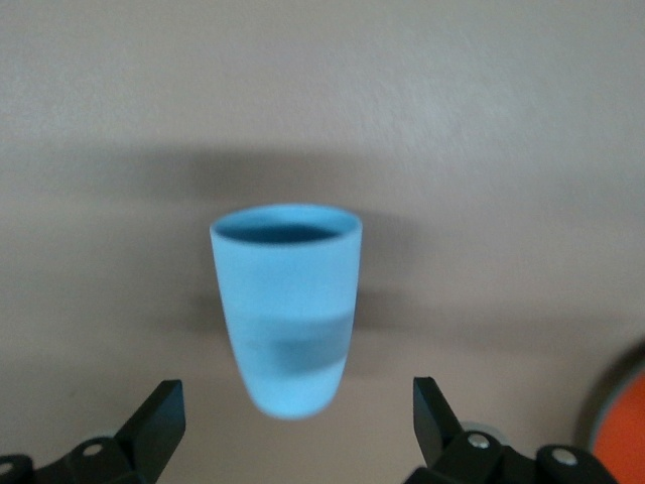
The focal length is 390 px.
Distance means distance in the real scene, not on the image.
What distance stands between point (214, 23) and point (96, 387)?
10.06 inches

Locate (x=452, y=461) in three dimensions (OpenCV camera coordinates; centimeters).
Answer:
(3.2, 5.4, 9.7)

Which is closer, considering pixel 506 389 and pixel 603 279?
pixel 603 279

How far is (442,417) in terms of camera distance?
11.9 cm

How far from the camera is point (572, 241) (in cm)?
23.5

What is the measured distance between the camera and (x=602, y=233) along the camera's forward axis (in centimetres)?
23.3

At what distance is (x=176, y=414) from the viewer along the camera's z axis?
0.468ft

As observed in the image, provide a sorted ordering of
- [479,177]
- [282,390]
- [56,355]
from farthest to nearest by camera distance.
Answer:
[56,355]
[479,177]
[282,390]

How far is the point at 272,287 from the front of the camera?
18.4 centimetres

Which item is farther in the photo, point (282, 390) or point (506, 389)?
point (506, 389)

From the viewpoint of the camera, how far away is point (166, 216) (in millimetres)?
243

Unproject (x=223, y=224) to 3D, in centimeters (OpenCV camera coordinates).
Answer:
(-6.0, -1.1, 23.2)

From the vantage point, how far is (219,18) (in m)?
0.213

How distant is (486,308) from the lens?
248mm

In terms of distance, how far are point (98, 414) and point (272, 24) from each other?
29.0 cm

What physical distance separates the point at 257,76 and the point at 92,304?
0.185m

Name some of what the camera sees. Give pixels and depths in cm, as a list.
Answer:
- cup (288, 307): 18.7 cm

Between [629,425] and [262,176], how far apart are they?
26.0 centimetres
